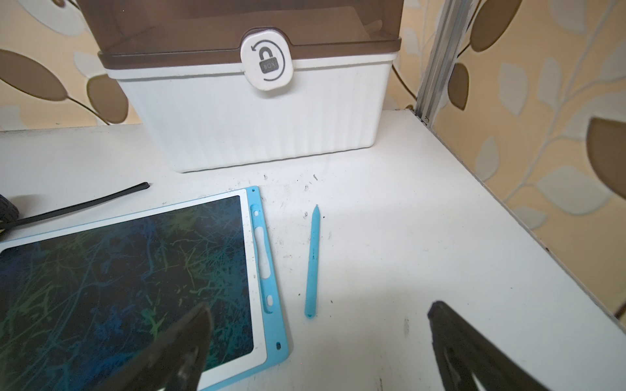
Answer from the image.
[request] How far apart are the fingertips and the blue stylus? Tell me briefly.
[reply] 10.5 centimetres from the fingertips.
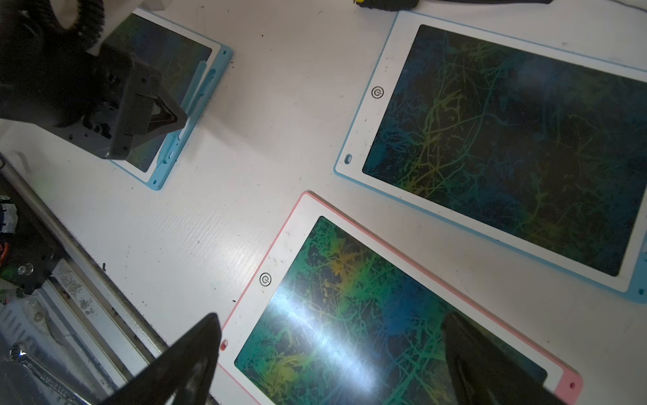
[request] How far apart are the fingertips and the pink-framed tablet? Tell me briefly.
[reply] 13.8 centimetres from the fingertips.
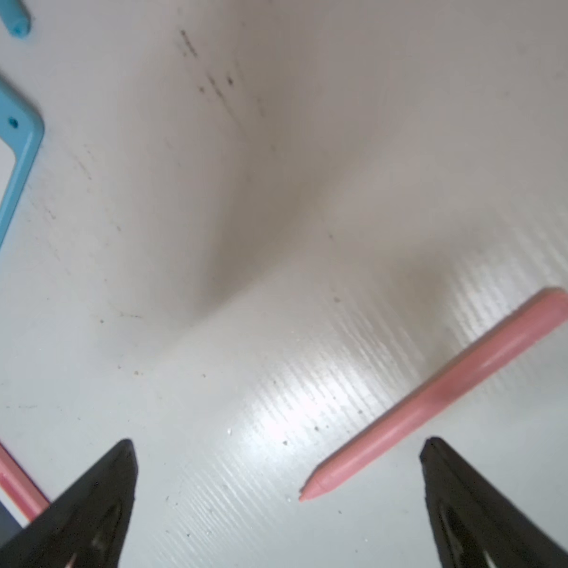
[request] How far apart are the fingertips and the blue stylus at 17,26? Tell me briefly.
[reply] 16.3 centimetres from the fingertips.
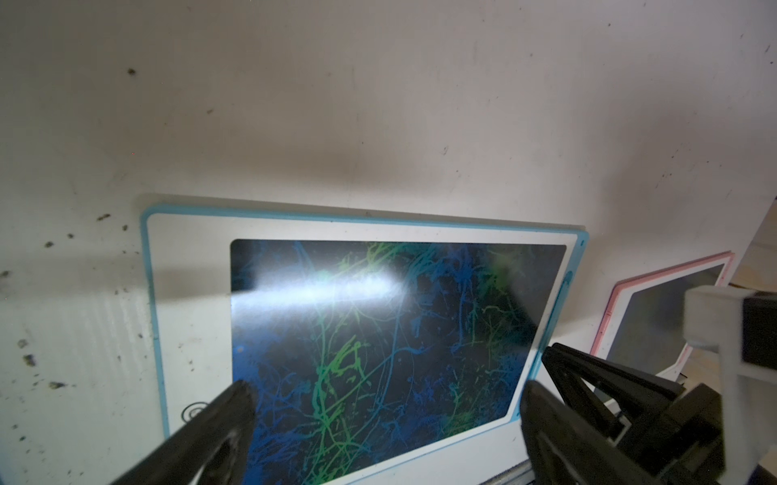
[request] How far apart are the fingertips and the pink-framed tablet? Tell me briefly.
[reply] 42.9 centimetres from the fingertips.
